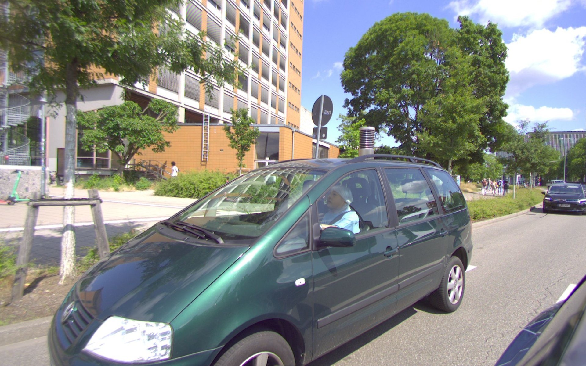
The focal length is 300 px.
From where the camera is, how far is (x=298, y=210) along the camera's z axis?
12.8 ft

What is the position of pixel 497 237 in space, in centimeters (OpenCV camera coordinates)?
(567, 151, 823)

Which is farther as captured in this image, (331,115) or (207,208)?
(331,115)

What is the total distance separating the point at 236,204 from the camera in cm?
333

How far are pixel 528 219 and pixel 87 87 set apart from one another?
52.1ft

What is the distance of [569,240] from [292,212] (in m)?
8.58

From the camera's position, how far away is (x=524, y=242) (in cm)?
761

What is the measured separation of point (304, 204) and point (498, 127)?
34.0 m

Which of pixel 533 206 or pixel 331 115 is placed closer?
pixel 331 115

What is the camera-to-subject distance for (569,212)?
16.0 m

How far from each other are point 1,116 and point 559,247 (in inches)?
1545

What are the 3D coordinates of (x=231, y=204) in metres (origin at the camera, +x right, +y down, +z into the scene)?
(-0.66, 0.27, 3.42)

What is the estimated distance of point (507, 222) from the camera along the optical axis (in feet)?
37.6

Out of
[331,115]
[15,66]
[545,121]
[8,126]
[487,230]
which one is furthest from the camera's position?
[545,121]

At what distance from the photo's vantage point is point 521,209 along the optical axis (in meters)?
15.4

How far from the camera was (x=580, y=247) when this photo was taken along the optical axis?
23.1 ft

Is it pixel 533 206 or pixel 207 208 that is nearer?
pixel 207 208

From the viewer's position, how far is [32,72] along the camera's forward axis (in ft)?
11.3

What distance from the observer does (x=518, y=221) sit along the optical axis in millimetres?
11996

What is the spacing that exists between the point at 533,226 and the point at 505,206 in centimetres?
398

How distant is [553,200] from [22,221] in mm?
22628

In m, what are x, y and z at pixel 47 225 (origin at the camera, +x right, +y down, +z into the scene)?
(-5.71, 1.04, 7.16)

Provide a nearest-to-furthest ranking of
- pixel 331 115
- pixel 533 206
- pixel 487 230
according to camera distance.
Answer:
1. pixel 331 115
2. pixel 487 230
3. pixel 533 206
